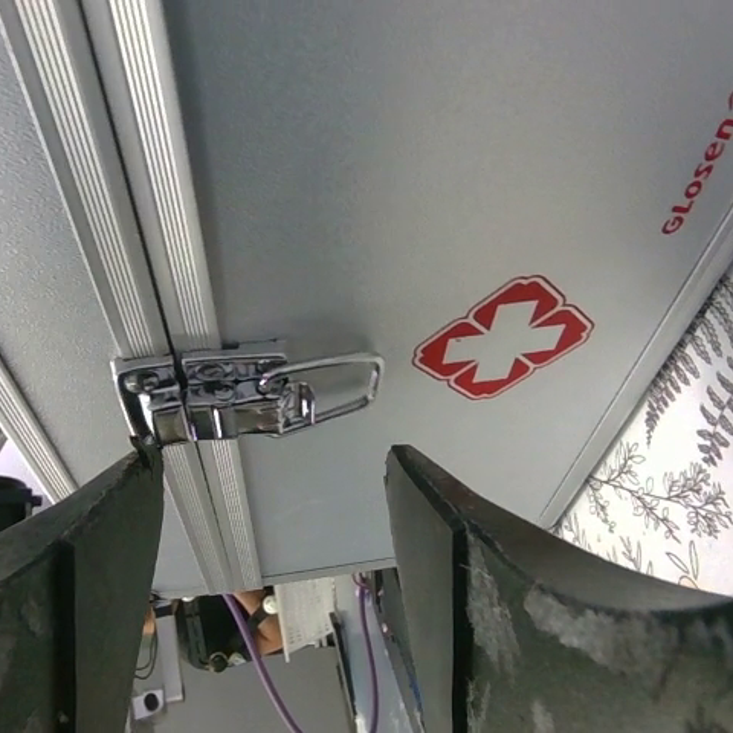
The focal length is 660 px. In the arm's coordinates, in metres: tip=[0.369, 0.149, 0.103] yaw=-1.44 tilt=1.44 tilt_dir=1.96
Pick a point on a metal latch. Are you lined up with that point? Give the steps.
Metal latch: at (242, 393)
Where the gripper would land if it went straight down: (705, 398)
Gap right in the image ~ -0.009 m
Gap up in the image ~ 0.017 m
Image right, in the arm's axes = (cos(yaw), sin(yaw)) = (cos(-1.44), sin(-1.44)) = (0.130, -0.991)
Image up, in the arm's axes = (-sin(yaw), cos(yaw)) = (0.991, 0.130)
Move = gap right * image right + gap up * image up = -0.009 * (0.130, -0.991) + 0.017 * (0.991, 0.130) = (0.016, 0.011) m
Goal = tip + move = (0.369, 0.149) + (0.016, 0.011) = (0.385, 0.160) m
Distance to move = sqrt(0.016**2 + 0.011**2) = 0.019 m
Lined up (within 0.02 m)? 0.019 < 0.02, so yes
